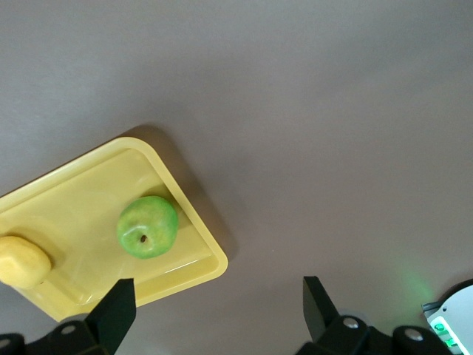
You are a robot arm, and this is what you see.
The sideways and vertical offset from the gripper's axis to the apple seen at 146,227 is 4 inches to the left and 1 inch down.
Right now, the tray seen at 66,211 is 14 inches from the gripper tips.
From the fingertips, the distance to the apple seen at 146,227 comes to 9 inches.
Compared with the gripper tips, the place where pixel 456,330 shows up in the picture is lower.
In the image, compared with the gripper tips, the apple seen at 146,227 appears higher.
